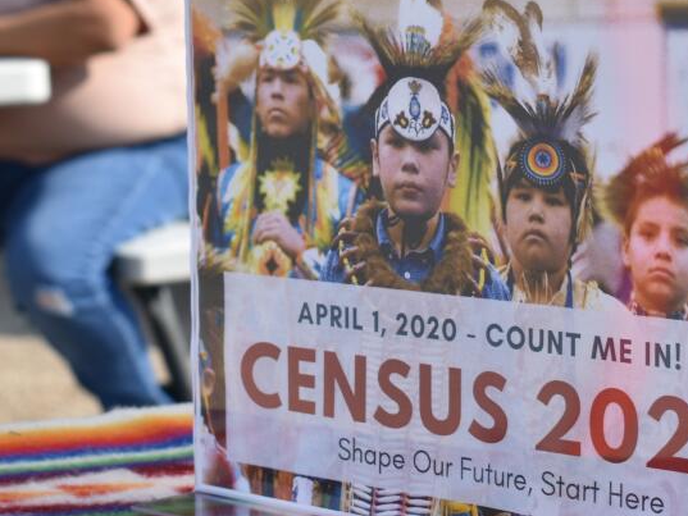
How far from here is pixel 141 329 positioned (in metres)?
3.25

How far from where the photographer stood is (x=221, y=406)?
108 centimetres

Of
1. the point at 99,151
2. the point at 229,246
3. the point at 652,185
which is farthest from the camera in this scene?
the point at 99,151

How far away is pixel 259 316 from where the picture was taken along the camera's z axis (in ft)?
3.46

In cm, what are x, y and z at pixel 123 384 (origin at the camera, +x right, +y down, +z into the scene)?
(-37, 21, 308)

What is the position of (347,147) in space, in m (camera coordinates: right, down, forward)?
(0.00, -0.06, 1.00)

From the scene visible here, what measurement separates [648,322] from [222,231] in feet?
0.89

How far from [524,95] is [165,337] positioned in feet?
8.15

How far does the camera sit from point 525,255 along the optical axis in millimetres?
947

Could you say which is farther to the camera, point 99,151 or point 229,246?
point 99,151

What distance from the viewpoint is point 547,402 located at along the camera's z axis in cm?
96

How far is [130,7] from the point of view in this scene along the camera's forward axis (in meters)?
3.17

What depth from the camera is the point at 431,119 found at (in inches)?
37.9

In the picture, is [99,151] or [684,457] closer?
[684,457]

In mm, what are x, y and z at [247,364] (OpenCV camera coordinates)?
(-55, 61, 1066)

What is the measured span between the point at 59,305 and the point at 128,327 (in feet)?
0.47

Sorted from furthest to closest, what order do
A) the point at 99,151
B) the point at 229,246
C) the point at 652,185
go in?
1. the point at 99,151
2. the point at 229,246
3. the point at 652,185

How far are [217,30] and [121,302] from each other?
210 cm

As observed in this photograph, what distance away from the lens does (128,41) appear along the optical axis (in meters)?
3.22

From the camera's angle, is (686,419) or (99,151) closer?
(686,419)

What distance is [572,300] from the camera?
937 mm

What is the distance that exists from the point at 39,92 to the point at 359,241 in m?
2.17

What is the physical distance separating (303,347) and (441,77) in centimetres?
18
